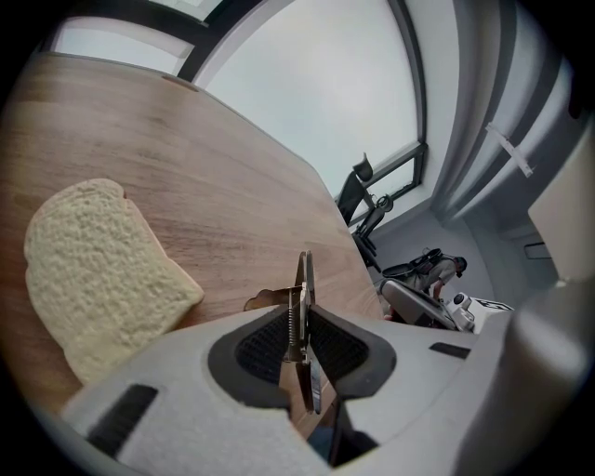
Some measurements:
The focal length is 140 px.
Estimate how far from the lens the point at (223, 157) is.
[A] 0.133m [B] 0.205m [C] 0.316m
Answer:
[B]
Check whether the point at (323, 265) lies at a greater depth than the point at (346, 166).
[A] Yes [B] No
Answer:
[B]
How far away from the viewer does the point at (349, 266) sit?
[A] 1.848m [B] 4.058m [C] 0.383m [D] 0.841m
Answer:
[C]
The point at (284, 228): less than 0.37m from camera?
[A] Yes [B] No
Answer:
[A]
